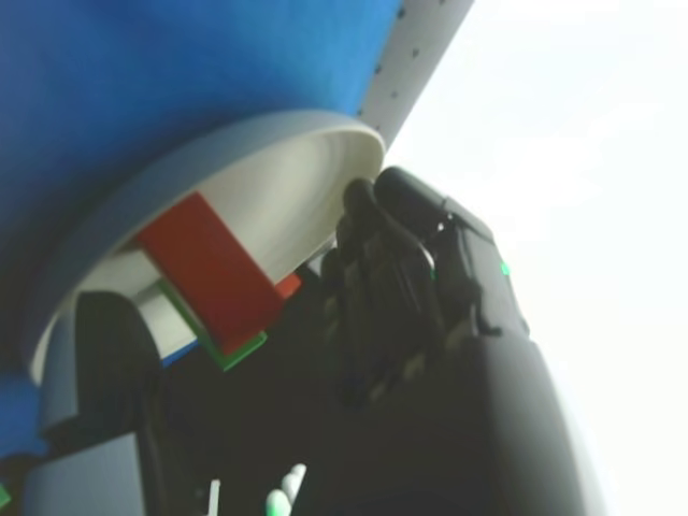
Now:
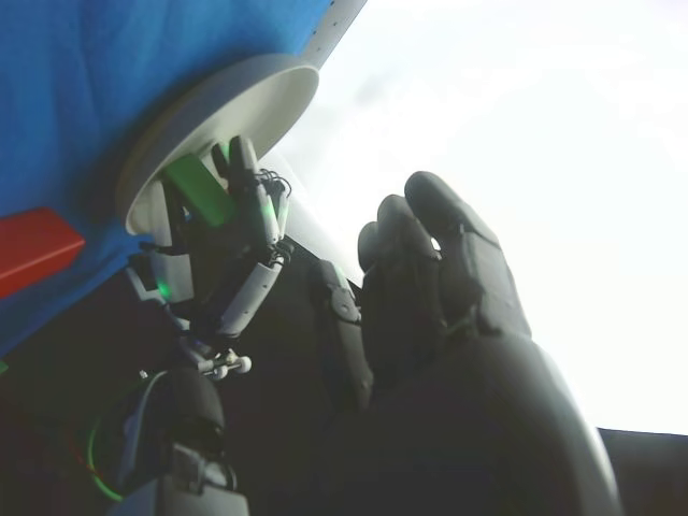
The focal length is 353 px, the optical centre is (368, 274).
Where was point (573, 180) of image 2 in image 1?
out of view
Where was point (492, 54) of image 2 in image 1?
out of view
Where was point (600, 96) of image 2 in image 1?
out of view
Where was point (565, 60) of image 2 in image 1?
out of view
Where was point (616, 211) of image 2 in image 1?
out of view
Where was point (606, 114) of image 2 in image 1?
out of view
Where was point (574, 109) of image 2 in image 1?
out of view
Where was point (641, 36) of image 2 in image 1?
out of view
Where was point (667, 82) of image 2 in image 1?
out of view
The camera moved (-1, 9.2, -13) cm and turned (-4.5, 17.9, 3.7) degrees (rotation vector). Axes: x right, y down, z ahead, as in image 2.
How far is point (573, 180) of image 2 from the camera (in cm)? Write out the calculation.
Same point in image 1: out of view, so can't triangulate
Estimated depth: about 39.3 cm
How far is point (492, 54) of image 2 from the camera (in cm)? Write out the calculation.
Same point in image 1: out of view, so can't triangulate
Estimated depth: about 34.8 cm
